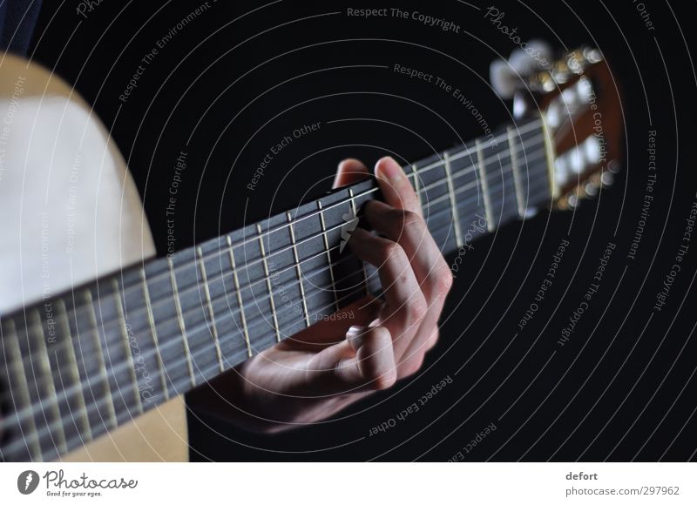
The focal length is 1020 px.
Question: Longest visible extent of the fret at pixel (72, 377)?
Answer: 62mm.

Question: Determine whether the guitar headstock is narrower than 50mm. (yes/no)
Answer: No.

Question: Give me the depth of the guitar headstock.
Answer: 549mm.

